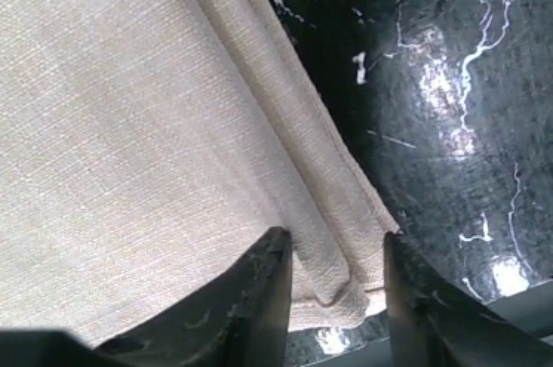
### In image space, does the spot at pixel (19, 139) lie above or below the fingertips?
above

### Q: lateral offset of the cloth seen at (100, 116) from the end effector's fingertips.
6.3 cm to the left

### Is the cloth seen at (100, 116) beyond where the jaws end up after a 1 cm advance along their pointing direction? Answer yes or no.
yes

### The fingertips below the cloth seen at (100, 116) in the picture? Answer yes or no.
yes

